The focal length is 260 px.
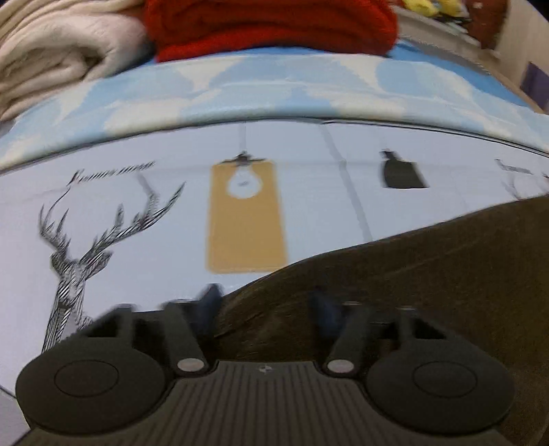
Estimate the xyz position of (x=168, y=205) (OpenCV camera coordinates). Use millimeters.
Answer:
(-88, -21, 216)

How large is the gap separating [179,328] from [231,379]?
0.031 meters

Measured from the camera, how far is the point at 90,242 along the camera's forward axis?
0.193m

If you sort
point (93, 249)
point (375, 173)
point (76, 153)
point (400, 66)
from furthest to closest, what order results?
point (400, 66)
point (76, 153)
point (375, 173)
point (93, 249)

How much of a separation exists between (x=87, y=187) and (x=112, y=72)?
34.8cm

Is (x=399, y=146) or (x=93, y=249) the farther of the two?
(x=399, y=146)

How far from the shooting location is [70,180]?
0.789ft

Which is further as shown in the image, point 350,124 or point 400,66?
point 400,66

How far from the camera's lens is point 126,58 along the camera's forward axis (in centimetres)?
39.0

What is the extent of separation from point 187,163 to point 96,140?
0.559 feet

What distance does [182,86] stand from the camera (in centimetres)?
35.5

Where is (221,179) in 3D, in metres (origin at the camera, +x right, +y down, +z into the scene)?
(-0.042, -0.046, 0.233)

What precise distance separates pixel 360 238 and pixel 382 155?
122mm

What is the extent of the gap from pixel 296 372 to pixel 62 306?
8.14 inches

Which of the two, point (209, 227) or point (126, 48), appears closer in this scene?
point (209, 227)

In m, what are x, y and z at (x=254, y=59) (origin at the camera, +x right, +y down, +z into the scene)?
(-0.024, -0.328, 0.416)

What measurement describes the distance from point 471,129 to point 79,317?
0.588 meters

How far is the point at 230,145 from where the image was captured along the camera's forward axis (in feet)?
0.861

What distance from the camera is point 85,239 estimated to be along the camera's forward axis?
19.5 cm

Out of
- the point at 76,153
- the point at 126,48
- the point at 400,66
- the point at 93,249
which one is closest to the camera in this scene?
the point at 93,249

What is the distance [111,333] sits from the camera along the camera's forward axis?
73mm

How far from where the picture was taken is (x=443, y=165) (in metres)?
0.258

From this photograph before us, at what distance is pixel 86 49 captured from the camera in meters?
0.340
